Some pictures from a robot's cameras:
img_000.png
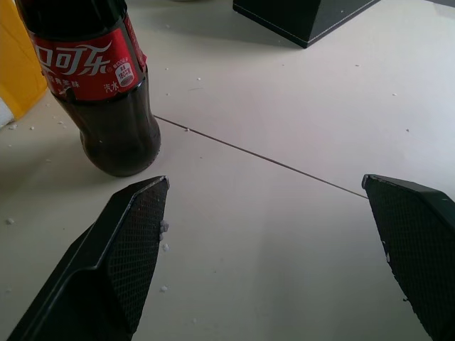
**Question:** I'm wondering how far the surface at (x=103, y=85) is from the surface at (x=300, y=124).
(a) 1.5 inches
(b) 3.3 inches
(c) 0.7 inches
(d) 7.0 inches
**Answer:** (d) 7.0 inches

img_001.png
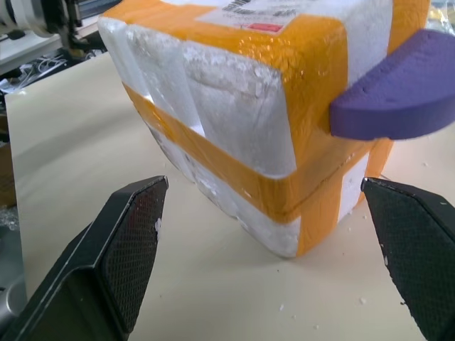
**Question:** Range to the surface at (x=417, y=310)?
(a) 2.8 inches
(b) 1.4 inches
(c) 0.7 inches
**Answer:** (a) 2.8 inches

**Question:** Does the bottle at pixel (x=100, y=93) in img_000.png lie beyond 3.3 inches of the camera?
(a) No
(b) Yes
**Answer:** (b) Yes

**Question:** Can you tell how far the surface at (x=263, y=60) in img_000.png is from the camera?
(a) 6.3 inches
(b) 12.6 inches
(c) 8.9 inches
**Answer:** (b) 12.6 inches

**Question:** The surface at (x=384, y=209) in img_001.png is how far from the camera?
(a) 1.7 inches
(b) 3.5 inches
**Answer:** (b) 3.5 inches

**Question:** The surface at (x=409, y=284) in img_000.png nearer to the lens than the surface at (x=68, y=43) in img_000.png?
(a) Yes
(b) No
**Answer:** (a) Yes

